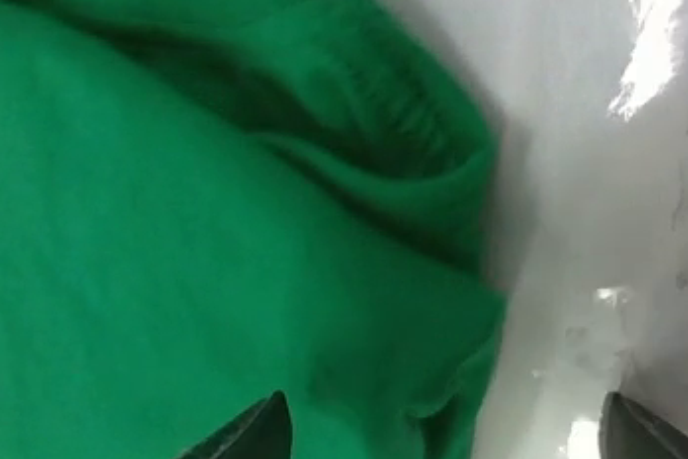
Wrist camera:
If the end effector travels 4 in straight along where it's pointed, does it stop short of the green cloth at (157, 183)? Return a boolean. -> false
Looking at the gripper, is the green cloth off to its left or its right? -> left
